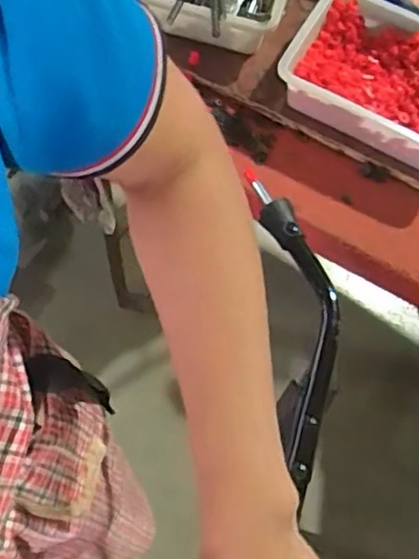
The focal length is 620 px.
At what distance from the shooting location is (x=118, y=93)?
268mm

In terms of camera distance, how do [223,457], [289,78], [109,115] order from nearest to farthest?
[109,115]
[223,457]
[289,78]

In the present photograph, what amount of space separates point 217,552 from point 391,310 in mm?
1272

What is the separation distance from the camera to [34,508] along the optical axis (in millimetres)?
453

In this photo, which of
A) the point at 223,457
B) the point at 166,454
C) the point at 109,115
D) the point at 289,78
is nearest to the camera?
the point at 109,115

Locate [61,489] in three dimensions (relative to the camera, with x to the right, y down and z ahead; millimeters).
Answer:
(-110, 154, 485)

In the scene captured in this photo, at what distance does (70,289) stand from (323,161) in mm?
853

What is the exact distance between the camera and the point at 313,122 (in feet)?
2.407

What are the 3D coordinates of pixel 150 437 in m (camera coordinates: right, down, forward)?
(-0.122, 0.322, 1.343)

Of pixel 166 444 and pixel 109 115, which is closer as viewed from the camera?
pixel 109 115

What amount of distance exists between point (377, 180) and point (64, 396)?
457 millimetres

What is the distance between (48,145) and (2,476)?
19.2 centimetres

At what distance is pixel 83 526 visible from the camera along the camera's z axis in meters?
0.539

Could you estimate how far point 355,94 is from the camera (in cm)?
69.2

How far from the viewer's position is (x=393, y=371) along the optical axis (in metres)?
1.433

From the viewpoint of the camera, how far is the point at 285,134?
74.7cm

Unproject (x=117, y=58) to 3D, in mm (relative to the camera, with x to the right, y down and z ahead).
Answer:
(-41, -97, 263)

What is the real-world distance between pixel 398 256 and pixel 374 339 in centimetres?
81.5

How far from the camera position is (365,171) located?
2.426ft

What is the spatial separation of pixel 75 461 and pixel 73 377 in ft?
0.240

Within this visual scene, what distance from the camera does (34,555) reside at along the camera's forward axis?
1.676 ft

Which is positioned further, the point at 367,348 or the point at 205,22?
the point at 367,348
